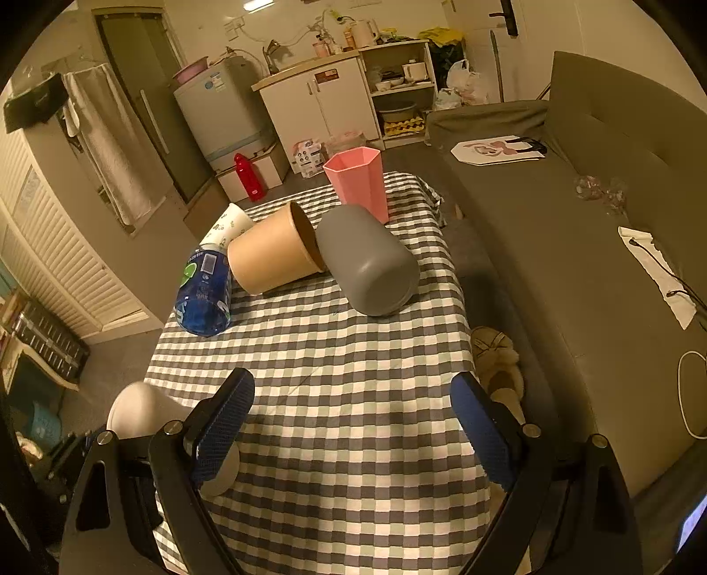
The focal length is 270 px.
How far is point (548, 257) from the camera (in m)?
0.485
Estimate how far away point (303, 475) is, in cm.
17.4
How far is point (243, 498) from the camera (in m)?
0.167
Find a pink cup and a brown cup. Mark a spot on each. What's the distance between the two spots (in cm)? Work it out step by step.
Pink cup: pixel (354, 172), depth ≈ 27.7 cm
Brown cup: pixel (278, 252), depth ≈ 26.5 cm
Gap in the image plane ≈ 11.9 cm
Depth gap = 27.7 − 26.5 = 1.2 cm
Straight-line distance = √(gap in the image plane² + depth gap²) = √(11.9² + 1.2²) = 12.0 cm
